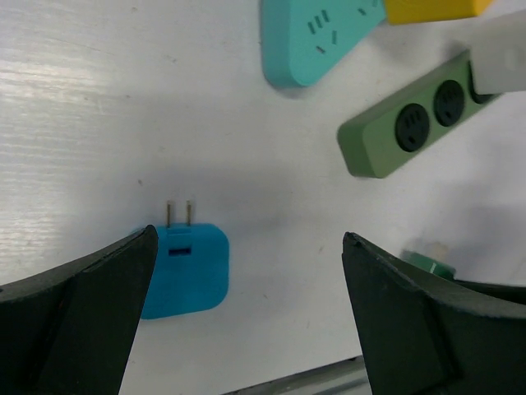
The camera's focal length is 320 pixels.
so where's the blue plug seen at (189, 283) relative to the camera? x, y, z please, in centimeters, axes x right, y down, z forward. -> [-4.6, 5.3, 20.4]
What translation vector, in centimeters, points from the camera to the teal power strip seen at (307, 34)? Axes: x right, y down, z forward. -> [2.8, -9.9, 19.2]
